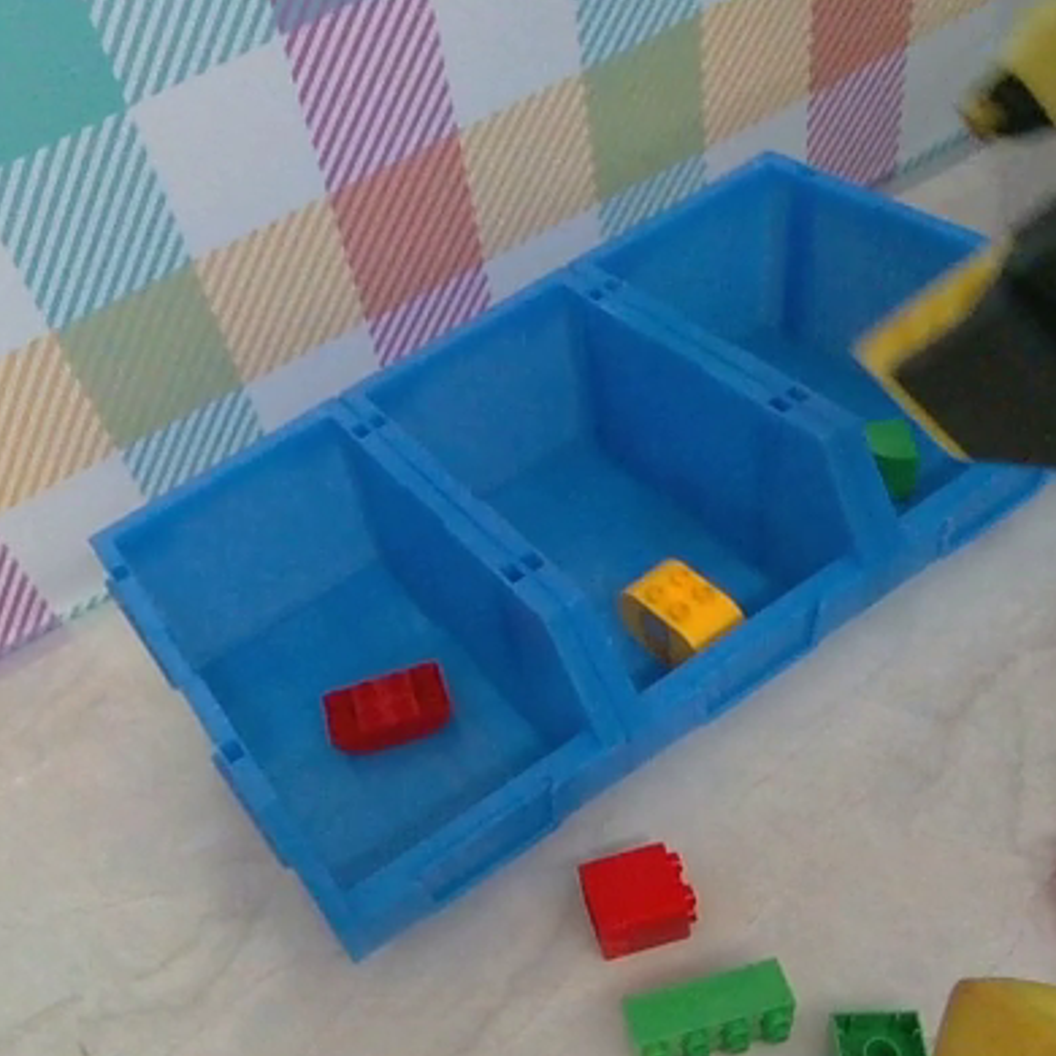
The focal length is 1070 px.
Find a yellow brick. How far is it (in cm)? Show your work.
Position in the image: (672, 610)
Endpoints: (637, 638), (710, 586)
Span in the image = √((710 - 637)² + (638 - 586)²) = 90 px
True span ≈ 4.6 cm
Distance from the camera = focal length × true span / span in the image = 1070 × 4.6 / 90 = 54.7 cm
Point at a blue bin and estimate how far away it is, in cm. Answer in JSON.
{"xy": [312, 569], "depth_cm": 62.4}
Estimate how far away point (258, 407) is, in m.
0.673
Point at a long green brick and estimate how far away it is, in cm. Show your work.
Position in the image: (745, 1003)
Endpoints: (632, 1037), (792, 997)
Span in the image = √((792 - 632)² + (1037 - 997)²) = 165 px
True span ≈ 6.3 cm
Distance from the camera = focal length × true span / span in the image = 1070 × 6.3 / 165 = 40.9 cm
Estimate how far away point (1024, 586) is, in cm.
53.0
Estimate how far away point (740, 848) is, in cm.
47.8
